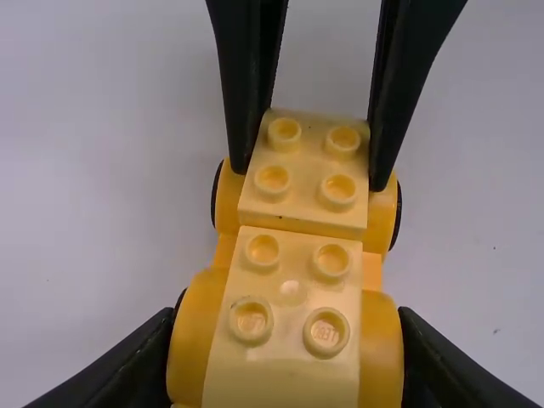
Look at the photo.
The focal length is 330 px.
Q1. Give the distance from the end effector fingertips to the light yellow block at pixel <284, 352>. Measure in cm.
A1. 2.5

